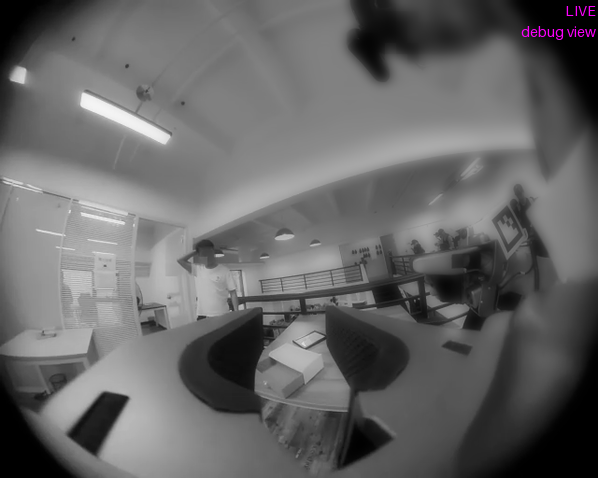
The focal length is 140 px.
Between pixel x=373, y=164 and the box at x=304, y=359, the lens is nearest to the box at x=304, y=359.
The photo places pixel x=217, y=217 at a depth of 2.25 m.
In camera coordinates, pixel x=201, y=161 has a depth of 2.31 m.
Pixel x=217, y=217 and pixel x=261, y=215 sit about 0.87 m from each other.
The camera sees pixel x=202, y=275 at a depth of 1.41 m.
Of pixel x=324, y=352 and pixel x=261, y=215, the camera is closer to pixel x=324, y=352.
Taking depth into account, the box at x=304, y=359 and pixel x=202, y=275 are 1.42 m apart.
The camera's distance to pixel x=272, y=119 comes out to 2.00 m.
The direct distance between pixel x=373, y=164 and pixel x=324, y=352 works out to 1.81 m.
